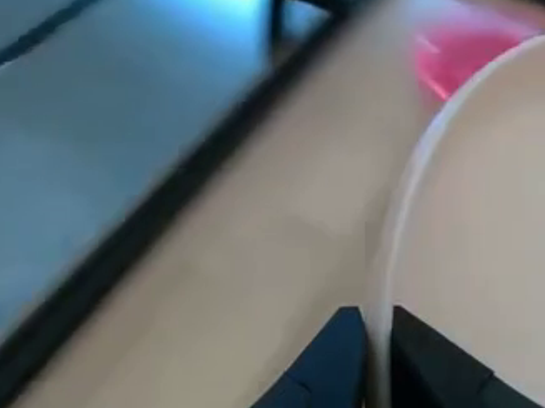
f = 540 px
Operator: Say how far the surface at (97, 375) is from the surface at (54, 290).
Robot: 5.4 cm
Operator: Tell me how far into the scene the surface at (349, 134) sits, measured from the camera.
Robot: 40.2 cm
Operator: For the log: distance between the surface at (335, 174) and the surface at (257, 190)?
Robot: 5.6 cm
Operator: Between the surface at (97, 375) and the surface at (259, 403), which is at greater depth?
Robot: the surface at (97, 375)
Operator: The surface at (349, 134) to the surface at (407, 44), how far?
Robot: 12.6 cm
